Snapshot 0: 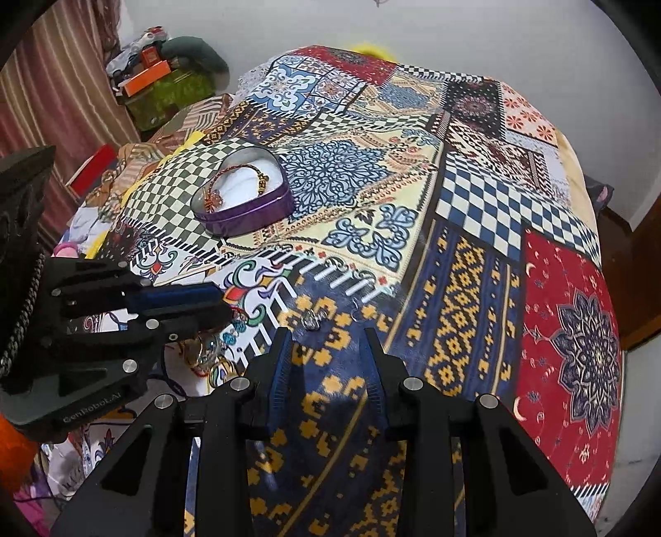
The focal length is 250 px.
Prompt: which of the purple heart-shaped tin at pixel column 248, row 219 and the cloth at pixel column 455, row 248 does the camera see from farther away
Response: The purple heart-shaped tin.

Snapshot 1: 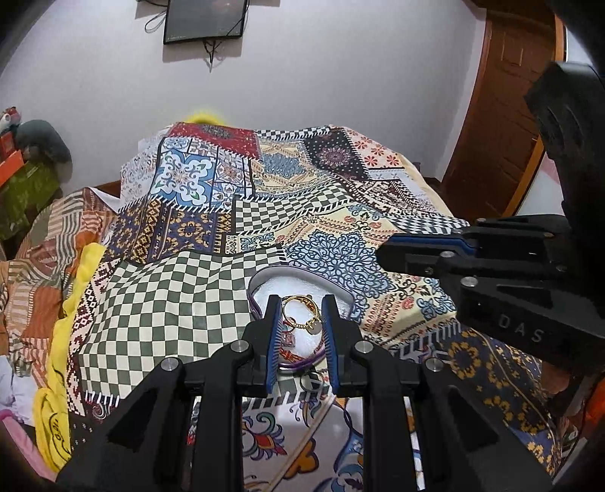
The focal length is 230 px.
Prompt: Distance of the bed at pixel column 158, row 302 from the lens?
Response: 19.8 cm.

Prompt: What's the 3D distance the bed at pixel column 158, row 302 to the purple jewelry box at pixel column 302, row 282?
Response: 15.2 cm.

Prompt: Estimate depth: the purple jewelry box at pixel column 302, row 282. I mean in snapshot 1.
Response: 23.3 cm.

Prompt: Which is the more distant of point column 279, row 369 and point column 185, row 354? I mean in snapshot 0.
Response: Point column 185, row 354.

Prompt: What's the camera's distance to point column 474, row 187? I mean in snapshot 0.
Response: 18.6 cm.

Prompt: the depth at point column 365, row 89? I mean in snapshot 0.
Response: 44.3 cm.

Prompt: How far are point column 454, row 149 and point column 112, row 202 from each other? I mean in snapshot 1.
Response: 244.6 cm.

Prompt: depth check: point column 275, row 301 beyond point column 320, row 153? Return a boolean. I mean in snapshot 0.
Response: False

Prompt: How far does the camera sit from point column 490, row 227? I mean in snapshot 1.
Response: 11.2 cm.

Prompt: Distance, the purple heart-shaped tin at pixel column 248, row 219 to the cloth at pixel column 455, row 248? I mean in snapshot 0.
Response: 17.1 cm.

